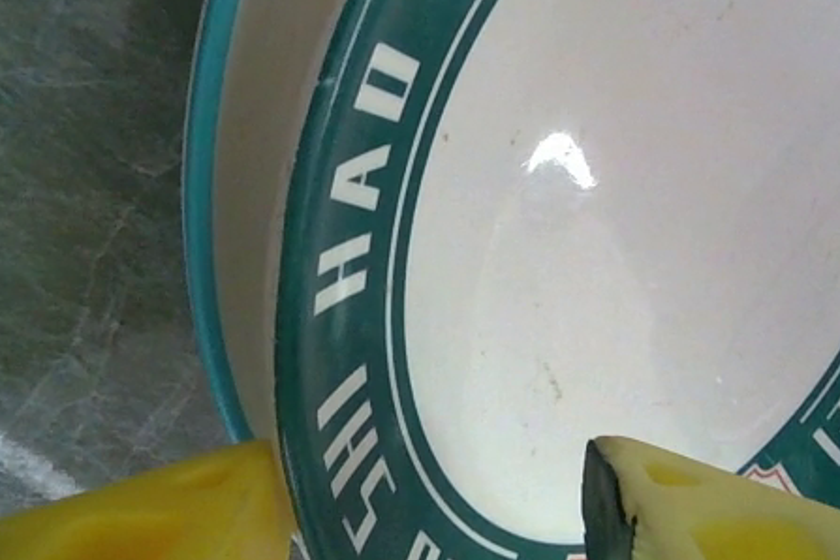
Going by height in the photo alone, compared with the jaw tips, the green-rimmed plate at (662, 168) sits higher.
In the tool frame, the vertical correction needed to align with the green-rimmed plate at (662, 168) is 21 mm up.
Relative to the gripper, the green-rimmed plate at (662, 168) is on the right.
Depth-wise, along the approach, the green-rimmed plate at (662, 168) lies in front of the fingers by 52 mm.
